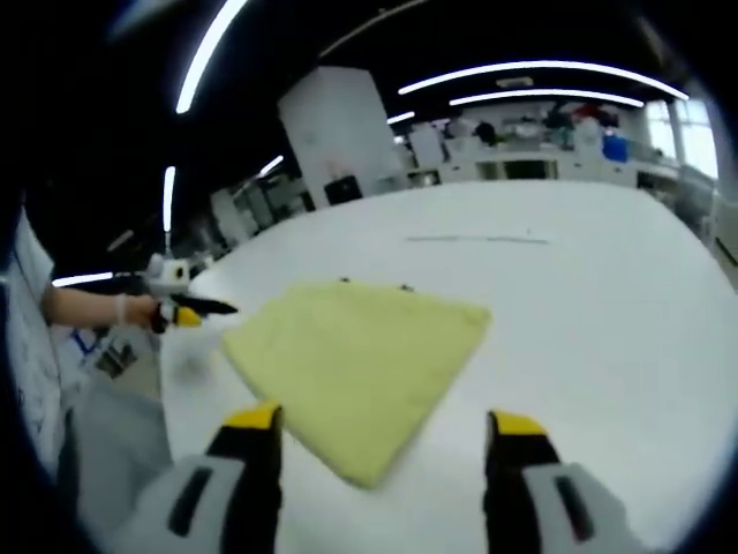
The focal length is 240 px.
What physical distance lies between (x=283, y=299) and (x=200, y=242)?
539.6 centimetres

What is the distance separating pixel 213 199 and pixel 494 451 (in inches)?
234.80

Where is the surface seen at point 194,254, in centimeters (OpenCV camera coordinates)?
(-405.0, -95.7, 407.3)

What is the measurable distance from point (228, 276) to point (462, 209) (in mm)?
872

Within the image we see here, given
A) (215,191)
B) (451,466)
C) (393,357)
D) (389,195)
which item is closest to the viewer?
(451,466)

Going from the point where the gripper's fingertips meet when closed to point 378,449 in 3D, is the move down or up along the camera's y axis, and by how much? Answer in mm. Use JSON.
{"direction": "down", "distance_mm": 56}

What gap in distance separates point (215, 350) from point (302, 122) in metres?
3.228

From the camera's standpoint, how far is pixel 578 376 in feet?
0.465

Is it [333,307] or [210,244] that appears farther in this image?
[210,244]

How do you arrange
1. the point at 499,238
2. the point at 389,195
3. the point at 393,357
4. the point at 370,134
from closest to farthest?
1. the point at 393,357
2. the point at 499,238
3. the point at 389,195
4. the point at 370,134

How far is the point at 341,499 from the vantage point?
4.99 inches

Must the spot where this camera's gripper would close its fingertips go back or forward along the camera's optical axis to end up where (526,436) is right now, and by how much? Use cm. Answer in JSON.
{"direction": "back", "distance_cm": 5.6}

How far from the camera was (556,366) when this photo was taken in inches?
6.30

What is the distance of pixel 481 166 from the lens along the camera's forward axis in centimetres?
200.9

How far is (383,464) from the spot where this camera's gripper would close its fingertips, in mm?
65

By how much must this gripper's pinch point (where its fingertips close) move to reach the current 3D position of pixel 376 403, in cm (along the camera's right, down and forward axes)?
(-1.5, 3.4, 6.5)

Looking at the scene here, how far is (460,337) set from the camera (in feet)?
0.726

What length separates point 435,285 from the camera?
323 millimetres

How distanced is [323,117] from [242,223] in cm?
348.5

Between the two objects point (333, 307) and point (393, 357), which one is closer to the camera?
point (393, 357)

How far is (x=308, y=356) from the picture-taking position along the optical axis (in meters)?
0.275

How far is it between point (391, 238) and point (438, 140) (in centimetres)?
212.2

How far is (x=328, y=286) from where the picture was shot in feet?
1.361

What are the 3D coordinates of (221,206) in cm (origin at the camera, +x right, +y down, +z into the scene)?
(-354.1, -206.6, 428.6)

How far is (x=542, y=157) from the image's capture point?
1602mm

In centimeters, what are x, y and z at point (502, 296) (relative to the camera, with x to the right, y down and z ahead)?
(14.3, -0.3, 26.0)

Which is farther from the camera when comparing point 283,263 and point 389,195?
point 389,195
